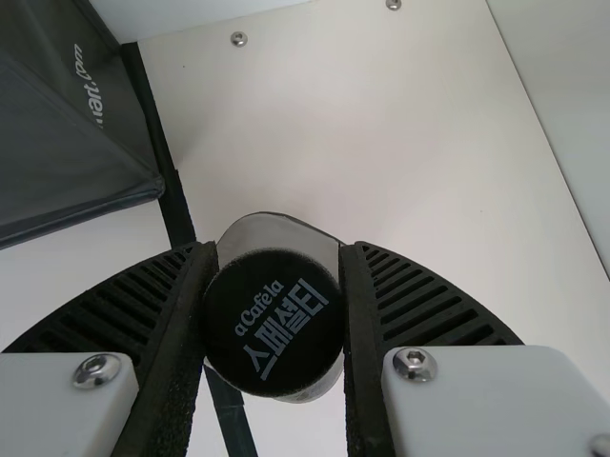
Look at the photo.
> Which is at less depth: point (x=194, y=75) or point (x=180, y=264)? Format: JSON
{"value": "point (x=180, y=264)"}
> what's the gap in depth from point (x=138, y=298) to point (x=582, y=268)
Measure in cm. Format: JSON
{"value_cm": 21.0}
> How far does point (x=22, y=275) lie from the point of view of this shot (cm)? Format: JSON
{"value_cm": 26.1}
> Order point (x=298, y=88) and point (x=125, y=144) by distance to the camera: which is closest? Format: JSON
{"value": "point (x=125, y=144)"}
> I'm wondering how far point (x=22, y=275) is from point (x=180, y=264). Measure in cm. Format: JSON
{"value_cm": 22.9}
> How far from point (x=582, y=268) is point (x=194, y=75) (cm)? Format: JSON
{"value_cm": 34.9}
